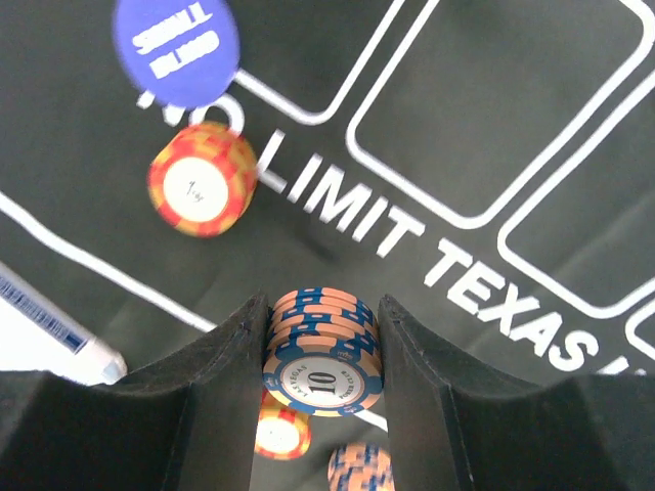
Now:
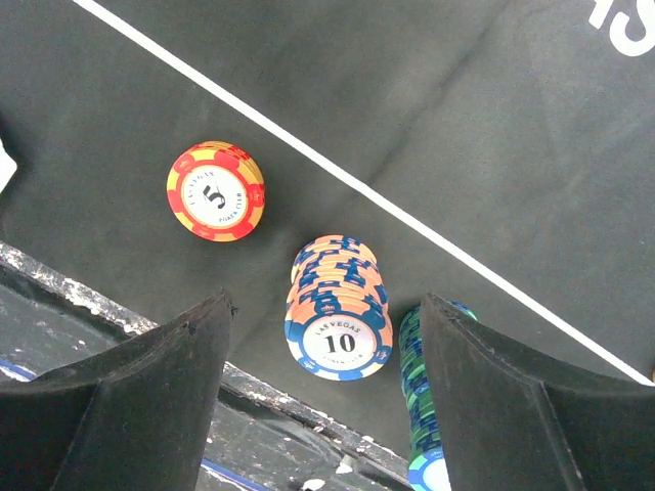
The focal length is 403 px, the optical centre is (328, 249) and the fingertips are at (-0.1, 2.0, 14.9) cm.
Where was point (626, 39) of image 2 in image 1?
[560, 359]
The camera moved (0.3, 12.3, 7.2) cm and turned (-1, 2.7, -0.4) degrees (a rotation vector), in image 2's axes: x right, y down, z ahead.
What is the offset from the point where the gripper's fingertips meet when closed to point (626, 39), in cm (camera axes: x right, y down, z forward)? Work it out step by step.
Same point in image 1: (560, 359)
Lens distortion: small
Without the rotation = (560, 359) rotated by (1, -2.7, 0.4) degrees = (534, 350)
Parallax in y = 350 - 39 = 311 px
Pixels from centre = 350 - 249 = 101 px
Depth = (focal length × move down - pixels from centre × move ahead) / parallax = (403 × 12.3 - 101 × 7.2) / 311 = (4956.9 - 727.2) / 311 = 4229.7 / 311 = 13.6 cm
Right of the camera ≈ 10.2 cm
Down from the camera ≈ -7.2 cm
From the fingertips = (right, down, depth) - fingertips = (10.2, -7.2, 13.6) - (-0.1, 2.0, 14.9) = (10.3, -9.2, -1.3) cm
Would closing now pinch that exact spot? no
